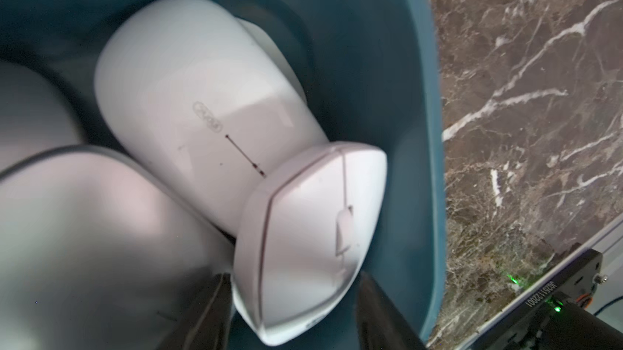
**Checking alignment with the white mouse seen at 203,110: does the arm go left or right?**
left

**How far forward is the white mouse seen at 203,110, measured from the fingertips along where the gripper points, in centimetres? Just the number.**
1.1

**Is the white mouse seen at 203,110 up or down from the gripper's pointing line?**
up

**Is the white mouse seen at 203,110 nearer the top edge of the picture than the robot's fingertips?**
yes

